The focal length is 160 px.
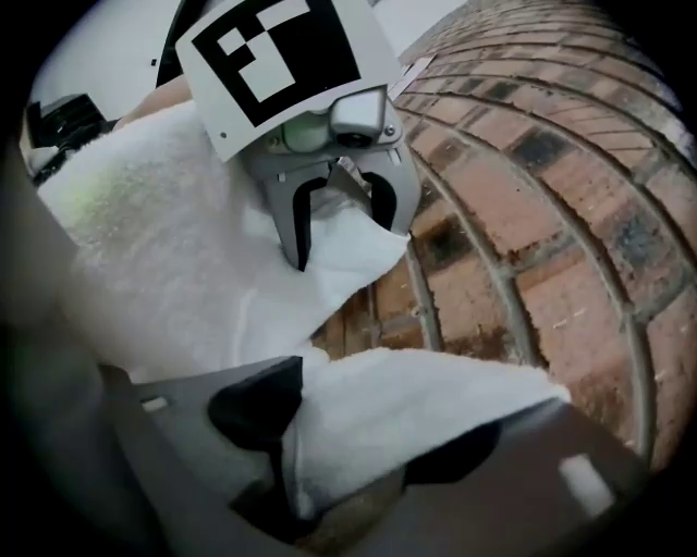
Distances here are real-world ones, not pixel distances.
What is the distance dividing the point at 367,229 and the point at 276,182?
8.2 cm

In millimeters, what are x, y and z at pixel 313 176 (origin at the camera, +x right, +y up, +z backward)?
(-25, 69, -101)

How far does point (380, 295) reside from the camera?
0.194 meters

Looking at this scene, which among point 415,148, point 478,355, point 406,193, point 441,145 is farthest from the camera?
point 415,148

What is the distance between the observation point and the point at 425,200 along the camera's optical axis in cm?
16.7

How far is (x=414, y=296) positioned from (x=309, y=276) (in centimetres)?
10.7

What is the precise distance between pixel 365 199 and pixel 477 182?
10.7 cm

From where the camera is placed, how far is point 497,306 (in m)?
0.085

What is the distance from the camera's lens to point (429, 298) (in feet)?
0.440

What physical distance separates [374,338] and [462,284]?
0.111 m

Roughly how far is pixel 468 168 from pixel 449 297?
0.420 ft

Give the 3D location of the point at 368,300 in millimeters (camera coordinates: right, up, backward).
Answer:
(24, -30, -210)

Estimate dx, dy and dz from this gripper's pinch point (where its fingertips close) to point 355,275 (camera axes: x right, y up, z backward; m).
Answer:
(0.013, 0.055, -0.062)

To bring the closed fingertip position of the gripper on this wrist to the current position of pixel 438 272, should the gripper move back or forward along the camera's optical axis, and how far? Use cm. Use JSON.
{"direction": "forward", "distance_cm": 2.7}

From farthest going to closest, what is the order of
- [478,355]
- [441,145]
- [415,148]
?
[415,148] → [441,145] → [478,355]

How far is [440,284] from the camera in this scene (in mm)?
129

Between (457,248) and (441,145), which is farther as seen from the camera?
(441,145)

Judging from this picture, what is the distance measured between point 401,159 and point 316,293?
14.4cm

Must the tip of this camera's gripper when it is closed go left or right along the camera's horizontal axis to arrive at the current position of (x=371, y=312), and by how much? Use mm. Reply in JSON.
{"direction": "right", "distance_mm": 34}

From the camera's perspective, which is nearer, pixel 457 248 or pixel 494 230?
pixel 494 230

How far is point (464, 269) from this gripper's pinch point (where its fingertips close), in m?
0.113

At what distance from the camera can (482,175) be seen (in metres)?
0.108

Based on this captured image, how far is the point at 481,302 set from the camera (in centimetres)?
9.5

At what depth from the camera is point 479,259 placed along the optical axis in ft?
0.338

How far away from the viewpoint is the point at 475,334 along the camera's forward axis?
9.3 centimetres

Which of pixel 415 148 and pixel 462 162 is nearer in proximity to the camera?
pixel 462 162

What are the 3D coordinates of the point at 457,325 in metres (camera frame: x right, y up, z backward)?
(0.079, -0.036, -0.106)
